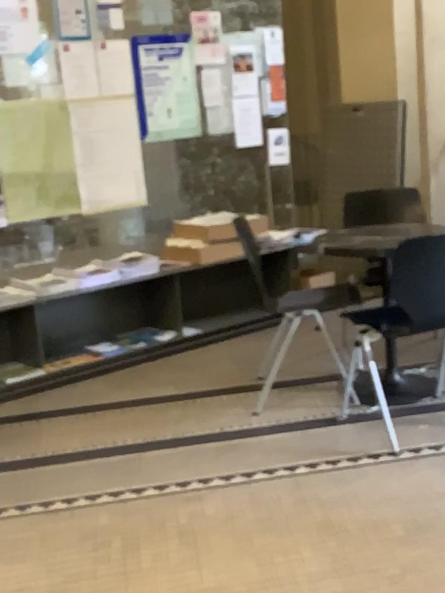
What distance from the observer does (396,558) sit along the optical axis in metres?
2.87

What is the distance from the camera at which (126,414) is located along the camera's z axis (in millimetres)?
4389

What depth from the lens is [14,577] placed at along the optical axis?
2999mm

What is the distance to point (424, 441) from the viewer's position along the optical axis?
12.3ft

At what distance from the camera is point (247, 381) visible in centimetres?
477

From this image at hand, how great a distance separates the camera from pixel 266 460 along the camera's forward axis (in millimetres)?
3694

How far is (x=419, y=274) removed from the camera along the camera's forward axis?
4250mm

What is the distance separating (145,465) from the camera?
3780mm
